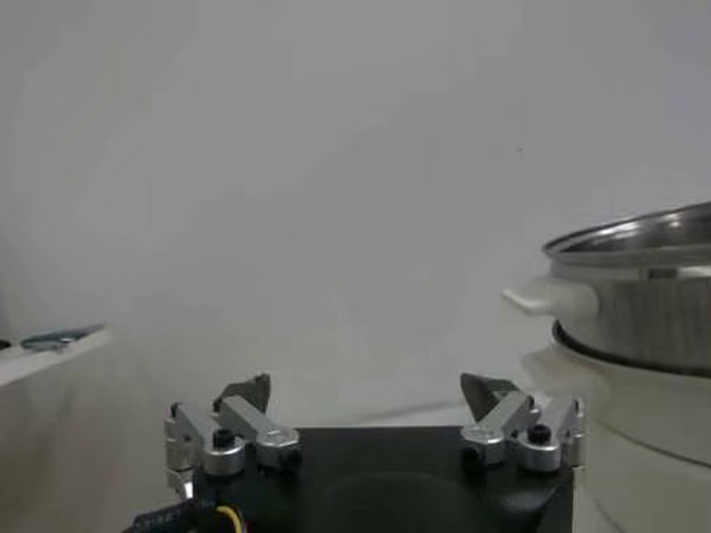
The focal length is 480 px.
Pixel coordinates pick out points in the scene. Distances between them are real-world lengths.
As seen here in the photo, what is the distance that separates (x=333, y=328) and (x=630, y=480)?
0.420m

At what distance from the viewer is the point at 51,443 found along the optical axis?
2.422 feet

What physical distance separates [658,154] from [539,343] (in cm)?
28.6

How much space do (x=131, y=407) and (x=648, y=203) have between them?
0.791 metres

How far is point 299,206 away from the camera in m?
0.671

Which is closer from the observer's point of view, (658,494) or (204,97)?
(658,494)

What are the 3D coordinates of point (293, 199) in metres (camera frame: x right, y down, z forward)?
(-0.088, -0.094, 0.670)

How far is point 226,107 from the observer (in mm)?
667

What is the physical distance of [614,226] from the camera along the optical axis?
0.478 metres

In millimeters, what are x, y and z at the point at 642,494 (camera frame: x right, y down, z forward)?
(190, 151, 319)

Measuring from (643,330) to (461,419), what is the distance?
0.371 m

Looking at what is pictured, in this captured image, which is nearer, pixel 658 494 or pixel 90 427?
pixel 658 494

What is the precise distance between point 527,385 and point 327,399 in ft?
0.915

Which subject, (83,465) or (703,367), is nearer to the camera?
(703,367)

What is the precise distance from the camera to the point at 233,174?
2.213ft

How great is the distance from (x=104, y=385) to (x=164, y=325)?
0.467ft

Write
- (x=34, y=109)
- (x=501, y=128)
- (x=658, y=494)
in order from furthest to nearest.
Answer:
(x=34, y=109) → (x=501, y=128) → (x=658, y=494)

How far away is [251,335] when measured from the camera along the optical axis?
0.693 m

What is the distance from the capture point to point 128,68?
675 mm

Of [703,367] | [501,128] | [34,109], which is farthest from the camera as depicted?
[34,109]

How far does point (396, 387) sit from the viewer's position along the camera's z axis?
2.233ft

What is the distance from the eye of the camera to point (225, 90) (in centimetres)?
66.5

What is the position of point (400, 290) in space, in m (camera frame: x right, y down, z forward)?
(0.061, 0.033, 0.669)
